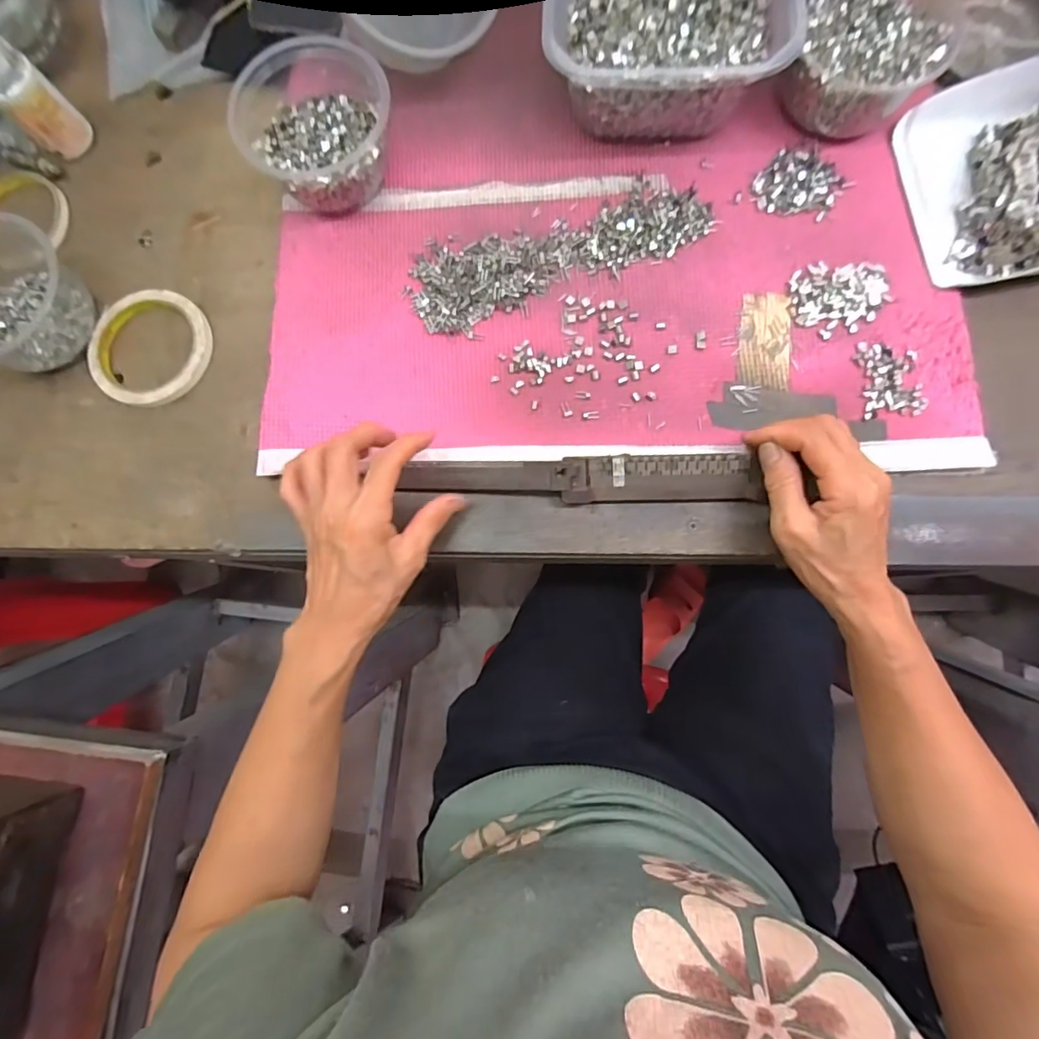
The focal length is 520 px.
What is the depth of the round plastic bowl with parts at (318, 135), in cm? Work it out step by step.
Opposite edges: (312, 35), (313, 212)
Physical span ≈ 13.8 cm
Span in the image = √((313 − 312)² + (212 − 35)²) = 177 px
Distance = focal length × physical span / span in the image = 520 × 13.8 / 177 = 40.5 cm
